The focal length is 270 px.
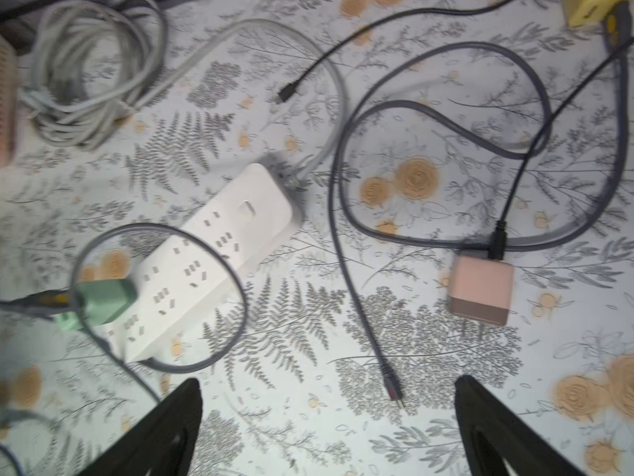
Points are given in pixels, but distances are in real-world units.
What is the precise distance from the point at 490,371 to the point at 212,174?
0.331 m

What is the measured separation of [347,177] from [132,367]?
311mm

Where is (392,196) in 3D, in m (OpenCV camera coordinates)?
(0.074, -0.037, 0.256)

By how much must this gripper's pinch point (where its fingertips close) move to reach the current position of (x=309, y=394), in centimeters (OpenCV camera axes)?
(-1.0, 8.5, 15.5)

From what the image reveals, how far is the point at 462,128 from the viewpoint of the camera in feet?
0.804

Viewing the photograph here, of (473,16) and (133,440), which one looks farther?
(473,16)

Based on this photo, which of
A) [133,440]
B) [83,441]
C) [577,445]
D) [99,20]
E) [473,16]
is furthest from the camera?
[99,20]

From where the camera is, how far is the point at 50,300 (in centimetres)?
22.0

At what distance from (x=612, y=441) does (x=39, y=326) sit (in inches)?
23.40

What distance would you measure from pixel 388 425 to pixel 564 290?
180 mm

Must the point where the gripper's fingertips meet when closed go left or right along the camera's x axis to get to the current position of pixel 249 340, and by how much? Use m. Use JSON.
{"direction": "left", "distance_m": 0.073}

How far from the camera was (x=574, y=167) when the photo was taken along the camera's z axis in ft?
0.716

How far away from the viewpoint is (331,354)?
0.818 feet

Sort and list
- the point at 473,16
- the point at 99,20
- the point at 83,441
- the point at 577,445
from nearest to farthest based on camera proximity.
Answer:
the point at 577,445
the point at 473,16
the point at 83,441
the point at 99,20

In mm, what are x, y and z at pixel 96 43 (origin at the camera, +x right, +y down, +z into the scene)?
(-320, -264, 401)

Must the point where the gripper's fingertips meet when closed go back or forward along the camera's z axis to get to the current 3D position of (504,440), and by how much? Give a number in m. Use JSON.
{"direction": "back", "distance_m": 0.027}

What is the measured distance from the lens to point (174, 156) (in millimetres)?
333

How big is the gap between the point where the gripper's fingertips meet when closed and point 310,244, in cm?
18.2

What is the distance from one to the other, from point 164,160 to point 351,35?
258mm

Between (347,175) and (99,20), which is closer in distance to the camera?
(347,175)

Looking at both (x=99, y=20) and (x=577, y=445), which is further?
(x=99, y=20)

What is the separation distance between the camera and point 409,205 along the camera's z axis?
0.251 meters

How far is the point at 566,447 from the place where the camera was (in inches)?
7.62

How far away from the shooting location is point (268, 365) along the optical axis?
26.4 cm

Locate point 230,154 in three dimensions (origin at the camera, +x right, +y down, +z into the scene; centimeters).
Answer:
(-9.9, -8.9, 31.2)

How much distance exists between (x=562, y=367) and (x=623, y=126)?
19.1cm

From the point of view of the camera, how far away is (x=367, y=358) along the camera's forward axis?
240 mm
